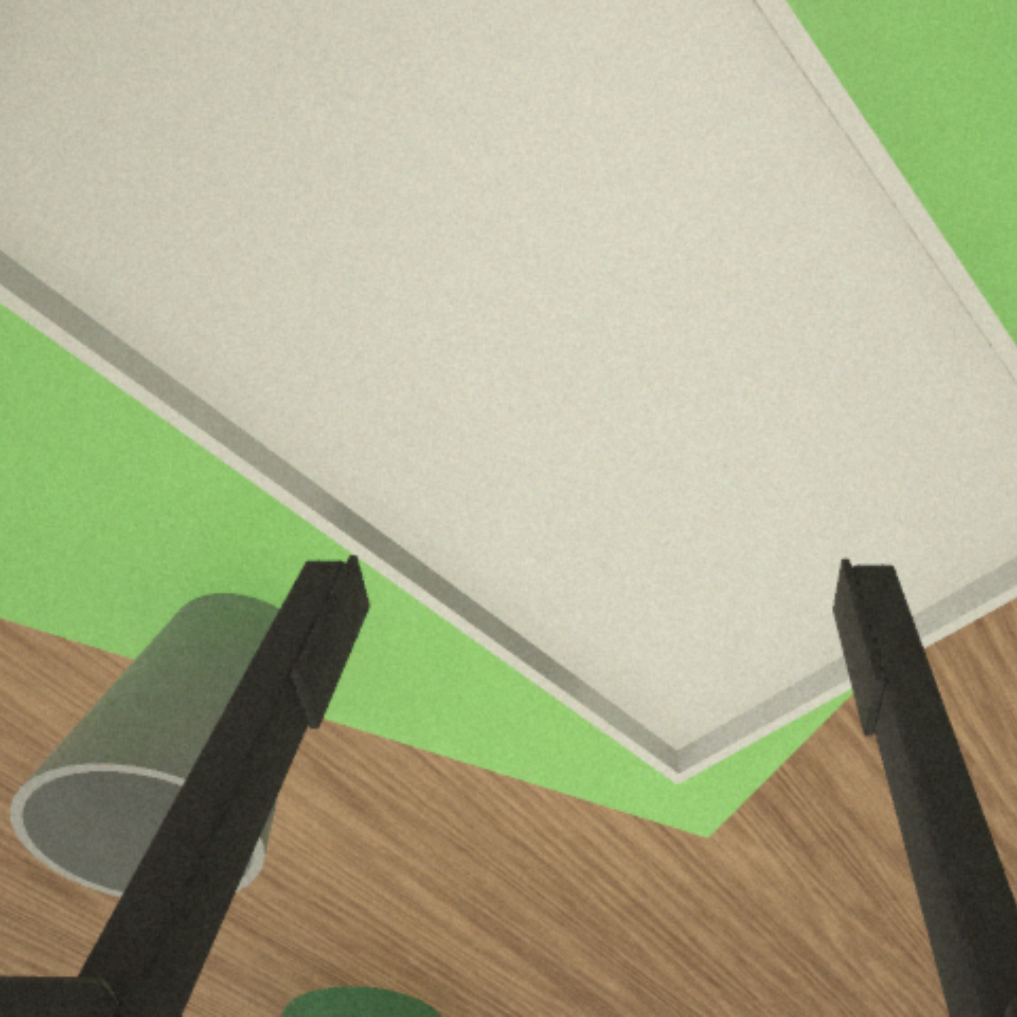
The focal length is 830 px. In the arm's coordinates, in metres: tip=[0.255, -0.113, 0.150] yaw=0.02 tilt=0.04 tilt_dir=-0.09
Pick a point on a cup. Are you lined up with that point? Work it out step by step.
Cup: pixel (145, 740)
Where the gripper would land: (604, 345)
Gap right in the image ≈ -0.123 m
Gap up in the image ≈ -0.081 m
Image right, in the arm's axes = (cos(yaw), sin(yaw)) = (cos(0.02), sin(0.02)) = (1.000, 0.020)
Image up, in the arm's axes = (-sin(yaw), cos(yaw)) = (-0.020, 1.000)
Move = gap right × image right + gap up × image up = -0.123 × (1.000, 0.020) + (-0.081) × (-0.020, 1.000) = (-0.121, -0.083) m
New position = tip + move = (0.255, -0.113) + (-0.121, -0.083) = (0.134, -0.196) m
Length of the move = √((-0.121)² + (-0.083)²) = 0.147 m
Lined up (within 0.02 m)? 0.147 ≥ 0.02, so no
